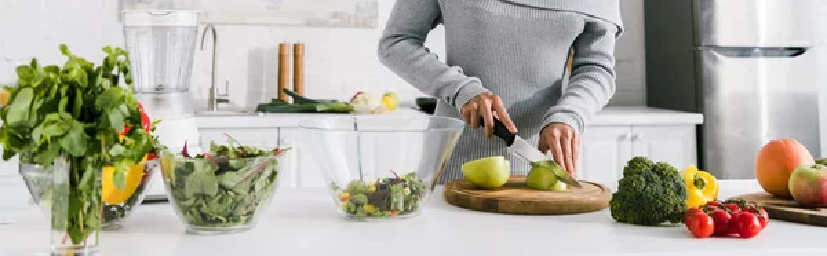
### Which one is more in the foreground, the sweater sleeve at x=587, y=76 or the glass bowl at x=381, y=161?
the glass bowl

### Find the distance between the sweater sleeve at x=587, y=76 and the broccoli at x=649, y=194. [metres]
approximately 0.799 metres

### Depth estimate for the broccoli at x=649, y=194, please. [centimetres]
approximately 210.8 centimetres

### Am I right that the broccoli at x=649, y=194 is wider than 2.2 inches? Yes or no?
yes

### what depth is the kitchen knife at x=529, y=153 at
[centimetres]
approximately 239.6 centimetres

